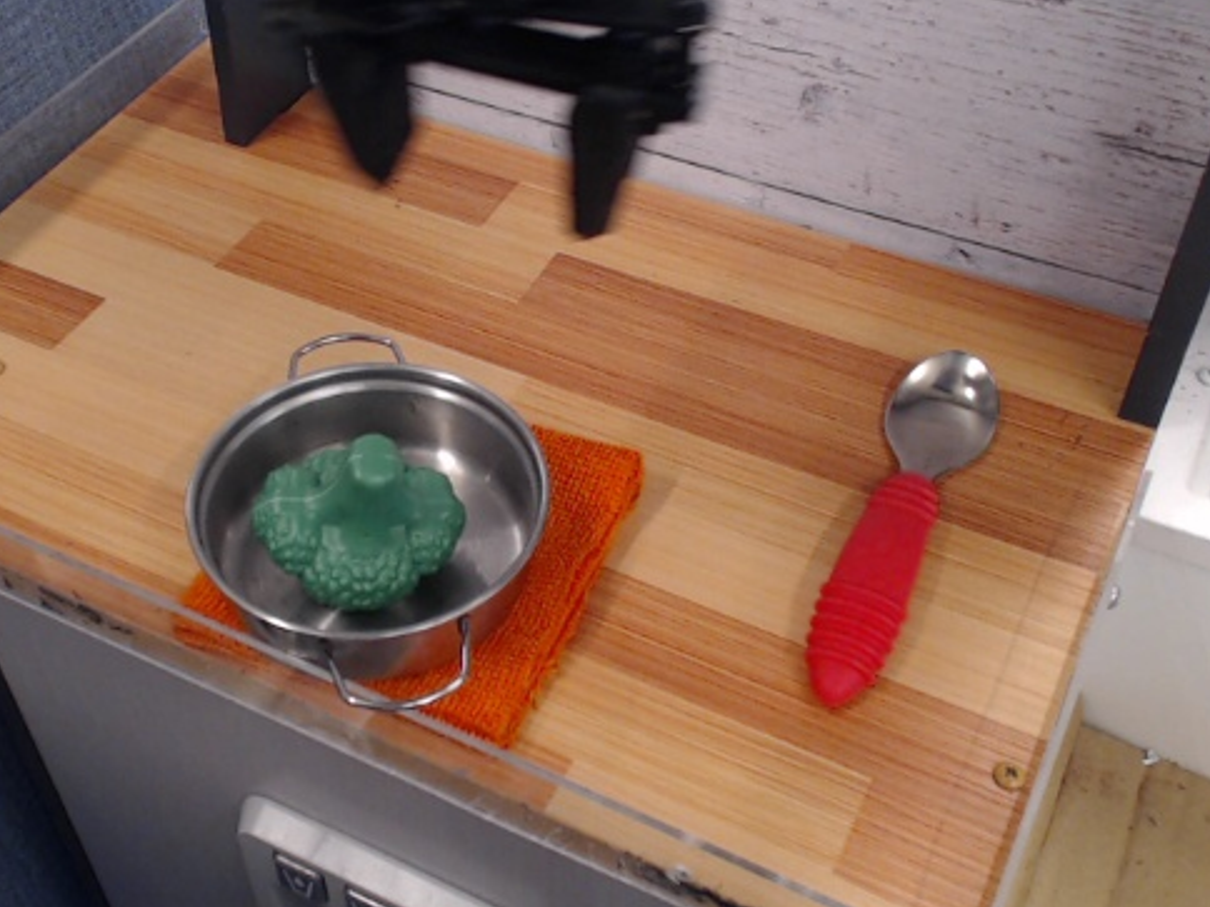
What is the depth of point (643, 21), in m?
0.320
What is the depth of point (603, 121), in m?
0.336
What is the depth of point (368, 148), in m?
0.373
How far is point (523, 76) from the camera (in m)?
0.347
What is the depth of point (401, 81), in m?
0.381
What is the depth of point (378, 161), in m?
0.381
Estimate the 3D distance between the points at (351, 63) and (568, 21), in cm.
5.6
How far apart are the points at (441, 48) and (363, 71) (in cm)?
2.0
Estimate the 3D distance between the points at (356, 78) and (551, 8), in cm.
5.5
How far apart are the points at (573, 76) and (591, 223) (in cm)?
3.9
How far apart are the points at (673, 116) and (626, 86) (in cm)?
1.6
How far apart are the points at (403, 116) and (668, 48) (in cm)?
8.7
